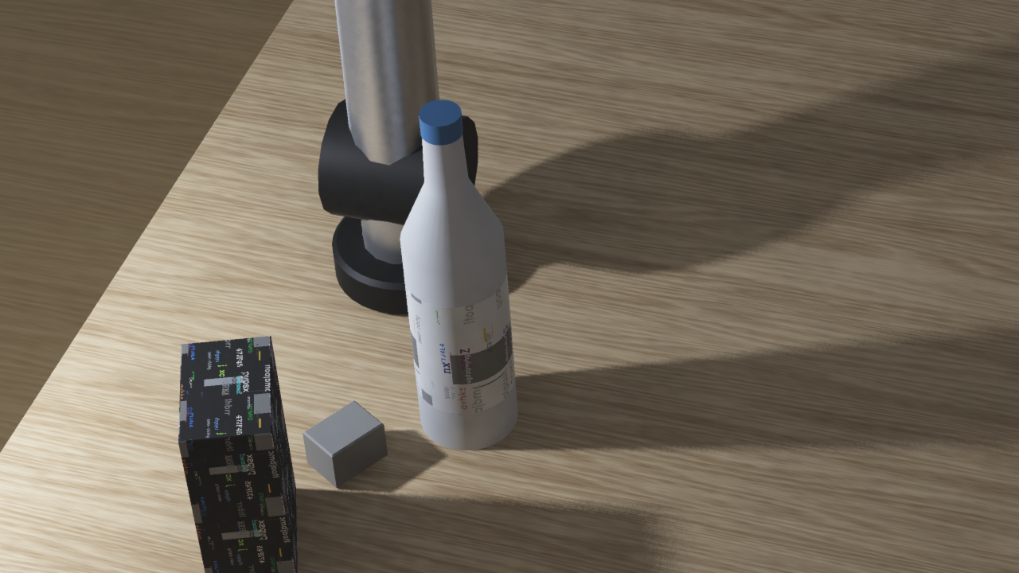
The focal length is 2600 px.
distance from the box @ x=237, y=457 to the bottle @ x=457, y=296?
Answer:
approx. 20 cm
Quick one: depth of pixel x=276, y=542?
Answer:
approx. 187 cm
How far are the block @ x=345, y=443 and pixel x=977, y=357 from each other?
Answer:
approx. 50 cm
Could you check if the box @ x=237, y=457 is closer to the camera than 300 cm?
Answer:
yes
